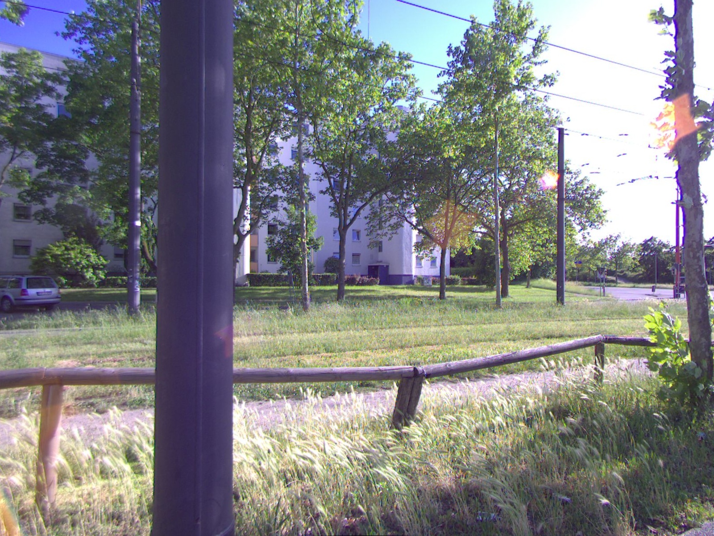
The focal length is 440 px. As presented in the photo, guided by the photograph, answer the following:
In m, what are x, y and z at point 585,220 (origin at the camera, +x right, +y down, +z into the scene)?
(17.85, -3.55, 33.83)

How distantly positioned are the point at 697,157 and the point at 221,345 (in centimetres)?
724

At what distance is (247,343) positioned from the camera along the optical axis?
8159 millimetres

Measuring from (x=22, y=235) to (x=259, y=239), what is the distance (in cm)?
1967

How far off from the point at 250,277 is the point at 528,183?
25009mm

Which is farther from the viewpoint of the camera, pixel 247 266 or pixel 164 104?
pixel 247 266

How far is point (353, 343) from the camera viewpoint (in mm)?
8565

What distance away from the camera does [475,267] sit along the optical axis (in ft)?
160

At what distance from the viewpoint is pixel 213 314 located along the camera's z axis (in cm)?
1355

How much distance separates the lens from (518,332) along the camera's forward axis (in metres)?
10.3

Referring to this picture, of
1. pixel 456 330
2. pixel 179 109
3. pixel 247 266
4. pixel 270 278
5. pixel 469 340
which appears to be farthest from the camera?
pixel 247 266

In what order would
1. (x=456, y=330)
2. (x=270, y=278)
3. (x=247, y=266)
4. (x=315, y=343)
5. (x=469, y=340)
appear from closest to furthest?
(x=315, y=343) < (x=469, y=340) < (x=456, y=330) < (x=270, y=278) < (x=247, y=266)

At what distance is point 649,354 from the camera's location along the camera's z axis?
4546mm

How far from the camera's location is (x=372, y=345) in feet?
28.2

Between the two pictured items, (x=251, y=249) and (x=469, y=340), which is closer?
(x=469, y=340)

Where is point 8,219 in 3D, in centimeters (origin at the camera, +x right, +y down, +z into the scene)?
(-2720, -361, 3516)

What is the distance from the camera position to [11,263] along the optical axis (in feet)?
116

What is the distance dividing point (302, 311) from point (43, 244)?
28886mm

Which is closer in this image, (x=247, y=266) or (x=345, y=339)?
(x=345, y=339)

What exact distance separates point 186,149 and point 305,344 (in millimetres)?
6713

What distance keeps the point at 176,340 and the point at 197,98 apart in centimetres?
713

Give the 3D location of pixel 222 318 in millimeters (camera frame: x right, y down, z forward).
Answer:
(-3462, 1246, 11371)

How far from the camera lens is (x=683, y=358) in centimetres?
406
